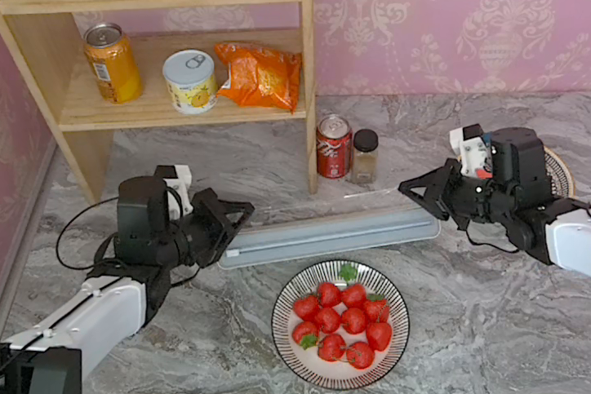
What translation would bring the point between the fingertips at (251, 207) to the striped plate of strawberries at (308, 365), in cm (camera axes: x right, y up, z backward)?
8.5, -22.6, 2.1
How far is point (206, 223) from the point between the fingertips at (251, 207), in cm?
10.5
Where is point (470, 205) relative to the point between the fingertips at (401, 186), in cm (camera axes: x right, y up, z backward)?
7.9, -2.0, 10.3
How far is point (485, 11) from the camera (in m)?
1.10
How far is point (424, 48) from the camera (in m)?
1.17
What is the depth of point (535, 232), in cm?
70.3
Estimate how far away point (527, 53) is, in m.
1.18
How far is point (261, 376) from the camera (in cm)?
88.1
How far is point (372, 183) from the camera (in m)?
1.10
